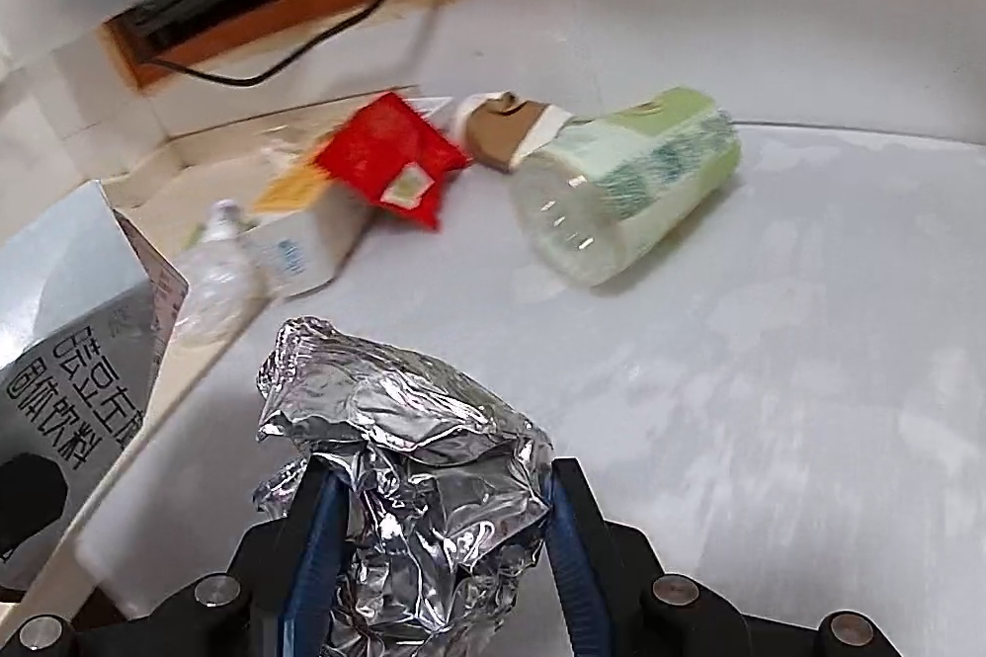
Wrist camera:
<question>Determine whether the red packet seen at (391, 156) is narrower than 110mm. Answer yes or no.</question>
<answer>yes</answer>
<question>Guess how far the red packet seen at (391, 156) is from the lens. Measure in mm. Number only.</question>
<answer>375</answer>
